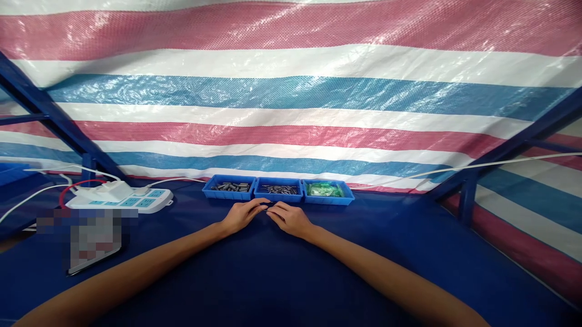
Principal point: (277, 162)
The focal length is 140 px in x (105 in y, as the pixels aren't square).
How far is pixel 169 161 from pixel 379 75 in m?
0.61

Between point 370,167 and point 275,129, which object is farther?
point 370,167

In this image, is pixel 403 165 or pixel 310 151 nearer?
pixel 310 151

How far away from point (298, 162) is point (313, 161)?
0.05 metres

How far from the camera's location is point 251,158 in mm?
450

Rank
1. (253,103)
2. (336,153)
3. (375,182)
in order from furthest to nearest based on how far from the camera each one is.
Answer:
1. (375,182)
2. (336,153)
3. (253,103)

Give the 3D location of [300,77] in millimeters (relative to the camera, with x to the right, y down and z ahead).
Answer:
(45, -218, 274)

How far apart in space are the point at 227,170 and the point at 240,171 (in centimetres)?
4.6

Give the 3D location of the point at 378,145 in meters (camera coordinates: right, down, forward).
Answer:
(0.280, -0.066, 0.394)

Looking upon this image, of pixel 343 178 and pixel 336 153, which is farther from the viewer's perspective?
pixel 343 178

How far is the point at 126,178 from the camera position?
21.56 inches

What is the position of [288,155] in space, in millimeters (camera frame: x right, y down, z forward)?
(36, -30, 429)

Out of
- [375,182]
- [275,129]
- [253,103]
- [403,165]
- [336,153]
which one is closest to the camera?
[253,103]

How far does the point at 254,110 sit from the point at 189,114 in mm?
174

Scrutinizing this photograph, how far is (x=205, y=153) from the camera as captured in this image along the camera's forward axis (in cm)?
41.4

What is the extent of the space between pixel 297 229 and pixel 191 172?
410 millimetres

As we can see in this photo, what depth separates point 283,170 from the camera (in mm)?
464

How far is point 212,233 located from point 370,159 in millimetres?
486

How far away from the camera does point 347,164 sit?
1.480 ft

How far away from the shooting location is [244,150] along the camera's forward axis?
421mm

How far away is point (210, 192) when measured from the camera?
43.1cm

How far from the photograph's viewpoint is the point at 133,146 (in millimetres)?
430

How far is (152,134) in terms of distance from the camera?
0.40m
